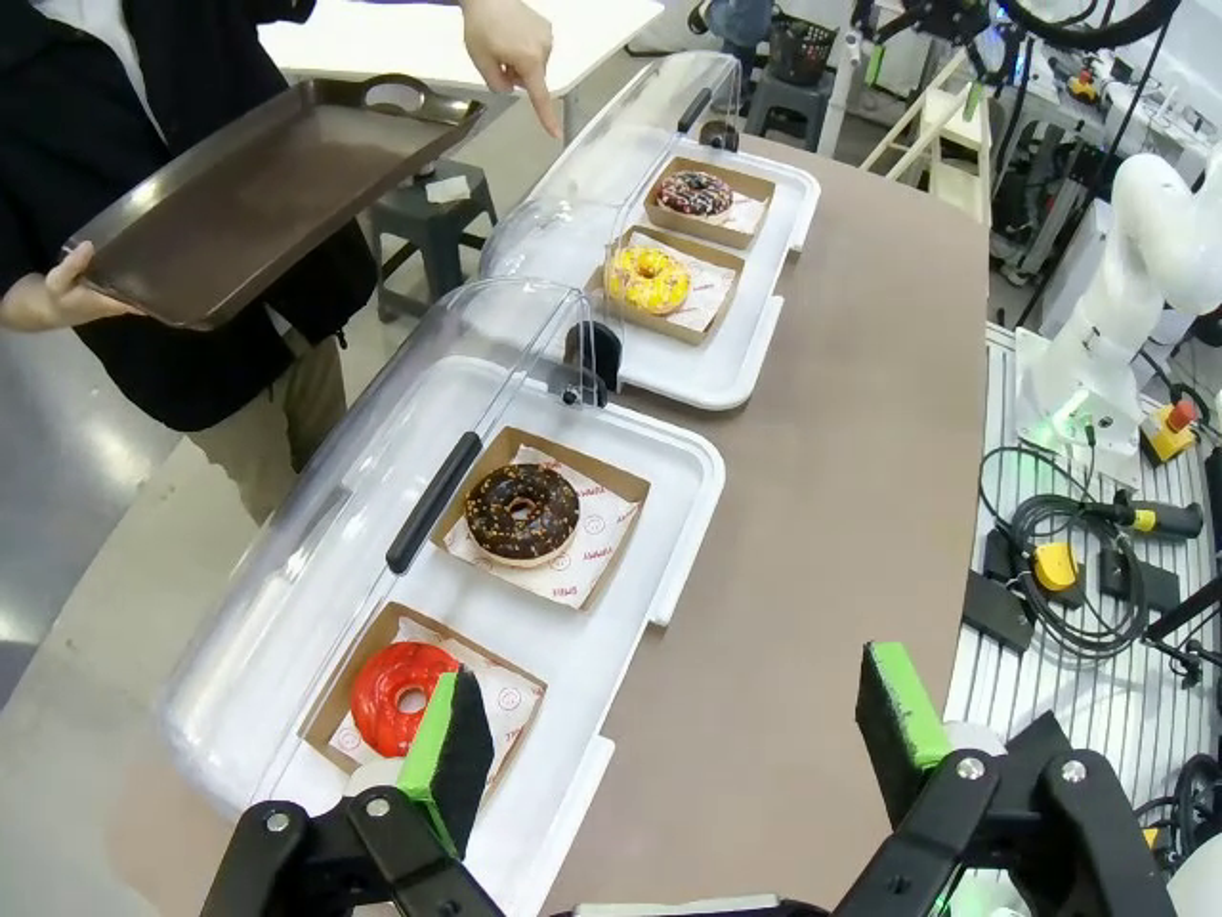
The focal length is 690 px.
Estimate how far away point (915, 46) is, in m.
2.638
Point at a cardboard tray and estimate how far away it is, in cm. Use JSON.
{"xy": [749, 186], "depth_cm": 85.3}
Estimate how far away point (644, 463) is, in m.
0.617
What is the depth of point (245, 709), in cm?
32.0
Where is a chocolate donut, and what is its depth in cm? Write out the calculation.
Pixel: (524, 511)
Edges: (486, 551), (561, 476)
Size in pixels = √((561 - 486)² + (551 - 476)²) = 106 px
Real size ≈ 9.0 cm
Depth = focal length × real size / size in pixels = 690 × 9.0 / 106 = 58.6 cm
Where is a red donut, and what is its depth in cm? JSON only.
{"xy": [405, 667], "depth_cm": 48.3}
